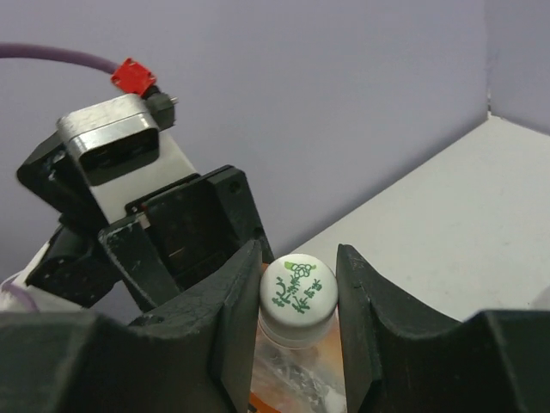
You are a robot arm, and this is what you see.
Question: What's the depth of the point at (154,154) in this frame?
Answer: About 22.4 cm

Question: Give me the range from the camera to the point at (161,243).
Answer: About 21.9 cm

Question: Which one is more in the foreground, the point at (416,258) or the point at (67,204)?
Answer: The point at (67,204)

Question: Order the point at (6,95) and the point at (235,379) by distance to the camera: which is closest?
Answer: The point at (235,379)

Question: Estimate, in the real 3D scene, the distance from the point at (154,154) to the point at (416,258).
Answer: About 58.2 cm

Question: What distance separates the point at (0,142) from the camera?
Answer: About 54.2 cm

